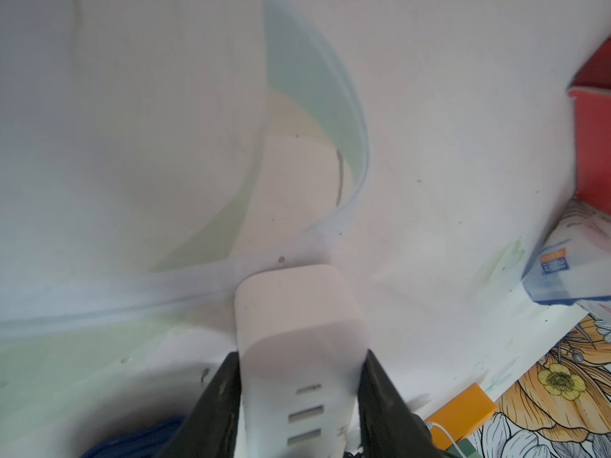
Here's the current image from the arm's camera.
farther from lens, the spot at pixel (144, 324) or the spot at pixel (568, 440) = the spot at pixel (568, 440)
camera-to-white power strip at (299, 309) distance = 8 centimetres
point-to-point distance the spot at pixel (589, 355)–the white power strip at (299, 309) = 74 centimetres
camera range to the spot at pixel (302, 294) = 8 centimetres
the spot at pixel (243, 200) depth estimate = 7 centimetres
